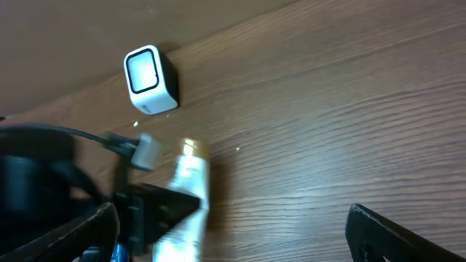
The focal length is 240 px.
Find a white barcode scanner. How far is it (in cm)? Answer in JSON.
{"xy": [149, 69], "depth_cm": 48.3}
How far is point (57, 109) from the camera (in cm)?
69.5
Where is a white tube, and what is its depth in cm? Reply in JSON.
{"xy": [178, 247], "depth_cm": 36.4}
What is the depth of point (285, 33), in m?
0.48
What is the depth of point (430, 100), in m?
0.35
